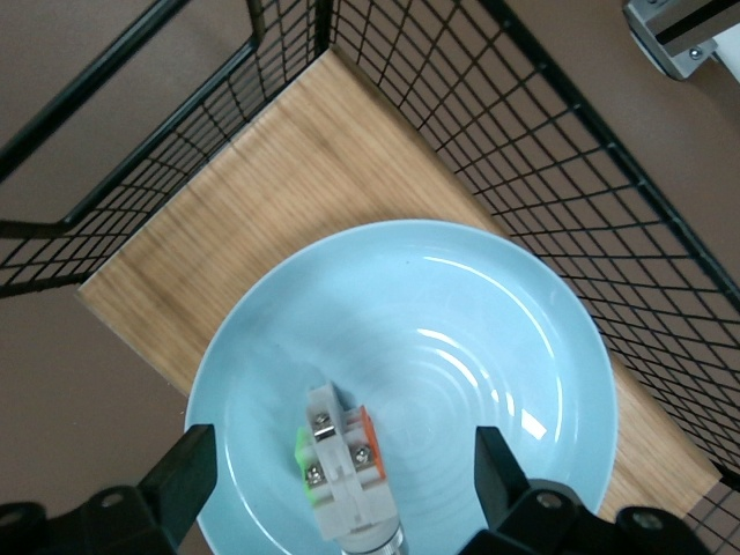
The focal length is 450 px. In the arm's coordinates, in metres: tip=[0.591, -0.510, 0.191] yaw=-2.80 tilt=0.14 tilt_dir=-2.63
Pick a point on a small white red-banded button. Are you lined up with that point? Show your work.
Small white red-banded button: pixel (345, 474)
Going straight down, the gripper lands at: (343, 441)
Gap right in the image ~ 0.000 m
Gap up in the image ~ -0.012 m
Image right, in the arm's axes = (cos(yaw), sin(yaw)) = (cos(-2.80), sin(-2.80)) = (-0.942, -0.335)
Image up, in the arm's axes = (-sin(yaw), cos(yaw)) = (0.335, -0.942)
Move = gap right * image right + gap up * image up = 0.000 * (-0.942, -0.335) + (-0.012) * (0.335, -0.942) = (-0.004, 0.011) m
Target = tip + move = (0.591, -0.510) + (-0.004, 0.011) = (0.587, -0.499) m
Distance to move = sqrt((-0.004)**2 + 0.011**2) = 0.012 m
Lined up (within 0.02 m)? 0.012 < 0.02, so yes
